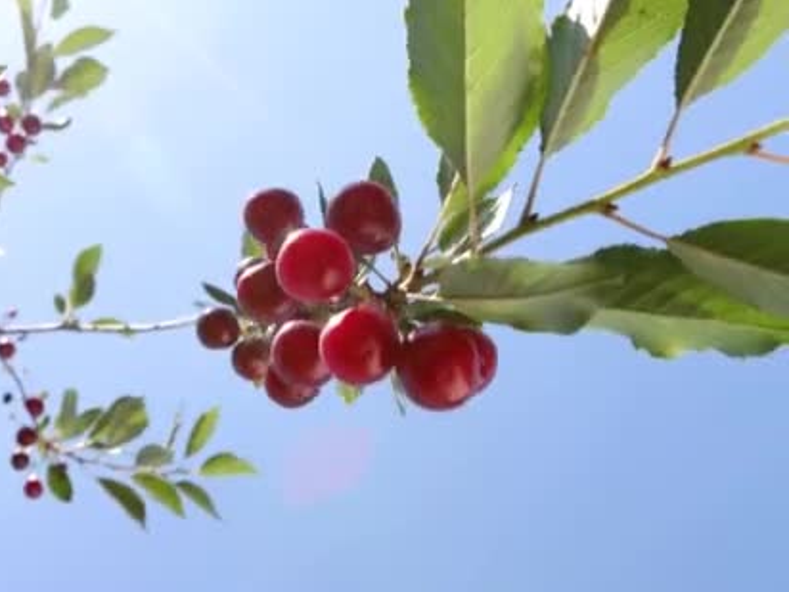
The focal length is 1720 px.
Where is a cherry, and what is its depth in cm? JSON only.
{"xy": [439, 366], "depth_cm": 38.9}
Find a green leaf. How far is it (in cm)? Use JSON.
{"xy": [527, 292], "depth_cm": 37.4}
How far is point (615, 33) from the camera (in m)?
0.374
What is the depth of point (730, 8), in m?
0.372
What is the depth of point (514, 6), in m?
0.370
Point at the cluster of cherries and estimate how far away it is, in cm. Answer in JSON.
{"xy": [336, 307], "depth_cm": 42.2}
